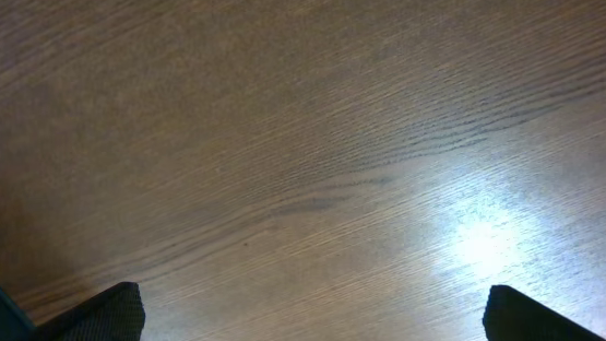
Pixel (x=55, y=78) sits 24.4 cm from the camera.
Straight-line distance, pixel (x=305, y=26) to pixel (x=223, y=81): 6.7 cm.
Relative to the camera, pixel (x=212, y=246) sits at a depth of 28.6 cm.
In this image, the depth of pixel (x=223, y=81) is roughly 24.6 cm.
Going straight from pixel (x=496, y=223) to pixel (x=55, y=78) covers 34.6 cm.
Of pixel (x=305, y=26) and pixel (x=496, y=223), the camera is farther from pixel (x=496, y=223).
